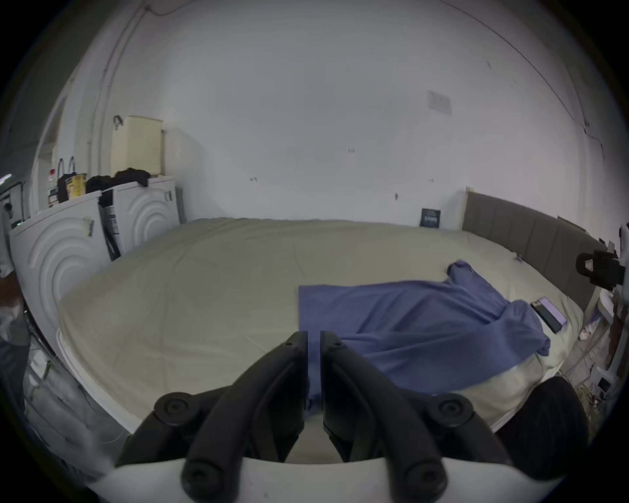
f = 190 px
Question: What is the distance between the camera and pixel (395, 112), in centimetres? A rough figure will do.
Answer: about 95 centimetres

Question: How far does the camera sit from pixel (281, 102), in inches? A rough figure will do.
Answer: about 37 inches

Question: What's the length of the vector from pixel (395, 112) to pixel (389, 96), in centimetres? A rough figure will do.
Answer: about 13 centimetres

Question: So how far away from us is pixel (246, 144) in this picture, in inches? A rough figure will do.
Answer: about 42 inches

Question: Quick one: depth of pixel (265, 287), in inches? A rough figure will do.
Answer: about 18 inches

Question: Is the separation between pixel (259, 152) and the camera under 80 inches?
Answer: yes

